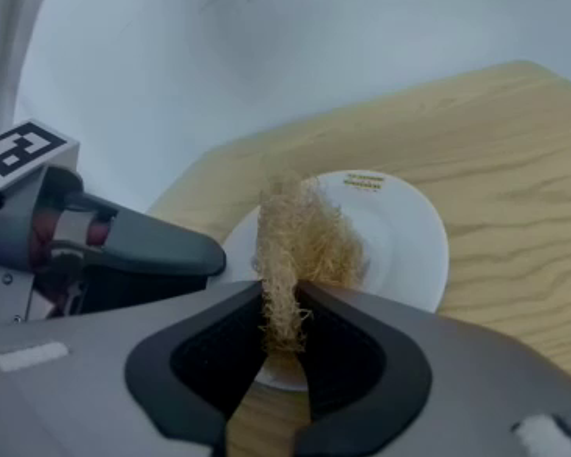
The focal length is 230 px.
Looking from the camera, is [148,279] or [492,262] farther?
[148,279]

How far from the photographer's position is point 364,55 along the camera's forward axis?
0.260m

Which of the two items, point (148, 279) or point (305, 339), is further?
point (148, 279)

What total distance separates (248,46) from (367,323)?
0.385 metres

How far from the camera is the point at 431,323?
72 mm

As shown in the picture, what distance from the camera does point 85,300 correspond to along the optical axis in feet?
0.423

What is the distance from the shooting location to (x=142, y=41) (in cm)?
31.5

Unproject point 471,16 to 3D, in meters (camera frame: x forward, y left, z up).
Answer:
(0.173, -0.245, 0.251)

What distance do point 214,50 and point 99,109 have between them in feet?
1.435

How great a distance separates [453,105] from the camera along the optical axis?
0.655 feet

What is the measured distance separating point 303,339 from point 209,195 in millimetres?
255

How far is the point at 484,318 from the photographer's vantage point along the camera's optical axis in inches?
3.71

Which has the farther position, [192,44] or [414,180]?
[192,44]

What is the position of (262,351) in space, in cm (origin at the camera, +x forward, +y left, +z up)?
(11.3, 1.1, -6.0)

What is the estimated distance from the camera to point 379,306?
0.280 feet

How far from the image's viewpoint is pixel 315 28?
248 millimetres

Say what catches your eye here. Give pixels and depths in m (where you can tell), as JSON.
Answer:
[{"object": "scrubber", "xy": [300, 234], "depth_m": 0.115}, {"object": "plate", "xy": [400, 237]}]

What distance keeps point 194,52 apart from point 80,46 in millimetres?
360
